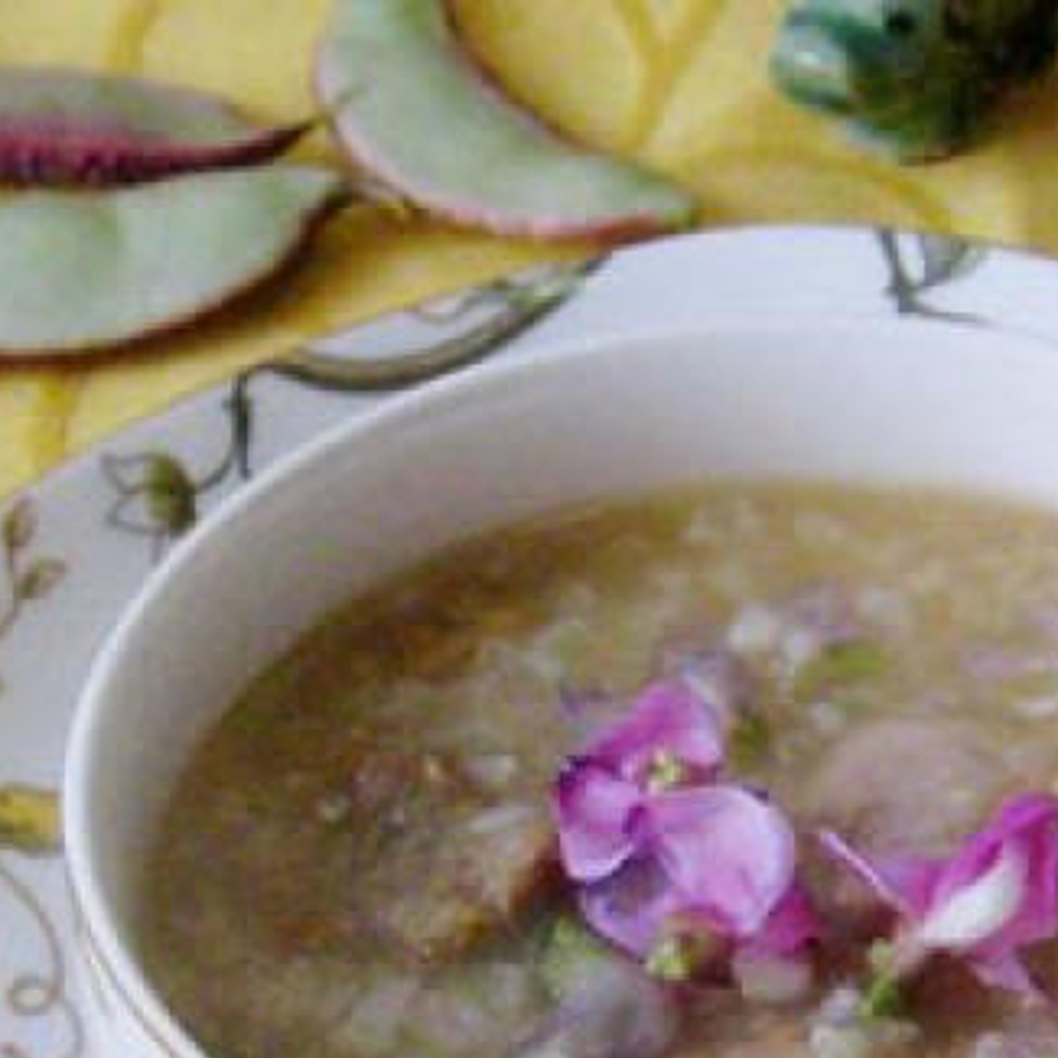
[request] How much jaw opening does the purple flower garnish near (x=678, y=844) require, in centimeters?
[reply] 1.8
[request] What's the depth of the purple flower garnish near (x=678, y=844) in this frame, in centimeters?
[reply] 41.3
